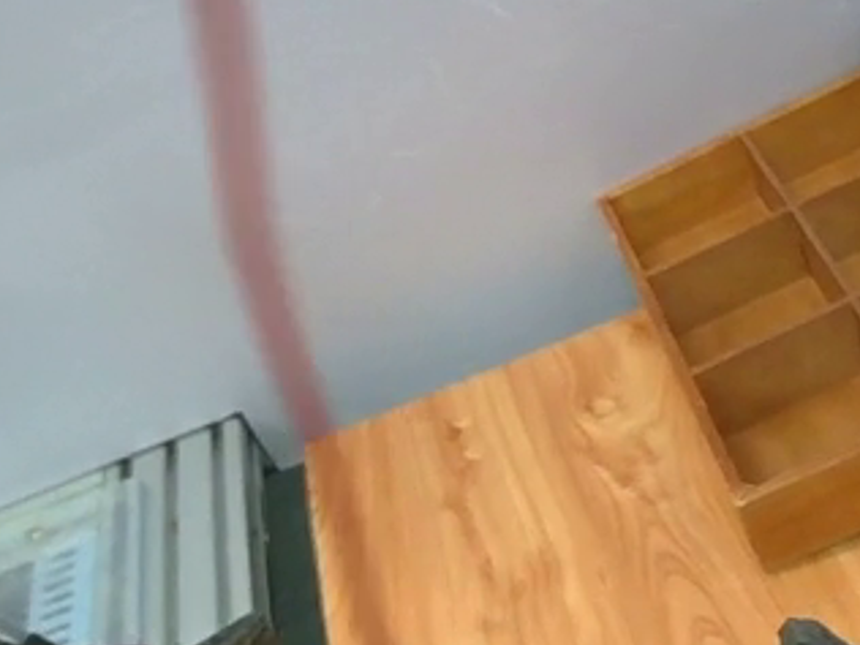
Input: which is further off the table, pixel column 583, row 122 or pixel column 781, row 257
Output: Pixel column 583, row 122 is higher.
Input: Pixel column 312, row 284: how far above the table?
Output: Its height is 0.063m.
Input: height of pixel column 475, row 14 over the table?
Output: Its height is 0.171m.
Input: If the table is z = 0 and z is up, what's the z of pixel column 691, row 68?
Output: Its height is 0.100m.
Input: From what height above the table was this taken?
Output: It's 0.411m up.
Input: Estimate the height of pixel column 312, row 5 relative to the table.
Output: It's 0.205m up.
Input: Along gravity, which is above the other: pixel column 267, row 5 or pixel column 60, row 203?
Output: It's pixel column 267, row 5.
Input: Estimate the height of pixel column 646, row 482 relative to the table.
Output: It's 0.000m up.
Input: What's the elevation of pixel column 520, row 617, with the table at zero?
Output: It's 0.000m up.
